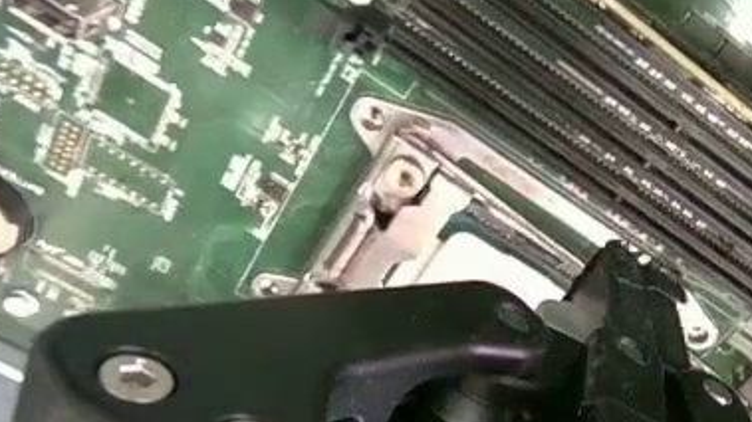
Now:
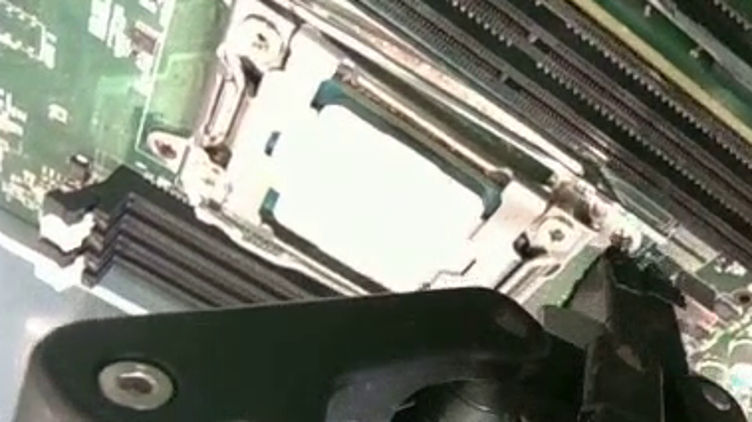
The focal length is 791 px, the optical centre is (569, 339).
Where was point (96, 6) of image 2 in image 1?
[234, 162]
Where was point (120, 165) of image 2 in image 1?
hidden
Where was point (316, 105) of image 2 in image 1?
[441, 235]
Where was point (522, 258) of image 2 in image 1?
hidden
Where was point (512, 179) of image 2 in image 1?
hidden
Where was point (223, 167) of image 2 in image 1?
hidden
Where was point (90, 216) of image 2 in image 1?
hidden
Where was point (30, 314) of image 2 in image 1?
out of view
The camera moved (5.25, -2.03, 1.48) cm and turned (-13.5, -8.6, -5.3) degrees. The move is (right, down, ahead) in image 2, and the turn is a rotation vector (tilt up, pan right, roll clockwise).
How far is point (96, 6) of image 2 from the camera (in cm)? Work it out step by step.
Match in image 1: (234, 162)
Lens distortion: too large to triangulate
Estimated depth ≈ 15.9 cm
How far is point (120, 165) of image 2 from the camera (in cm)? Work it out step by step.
Match in image 1: hidden, so can't triangulate
Estimated depth ≈ 19.2 cm
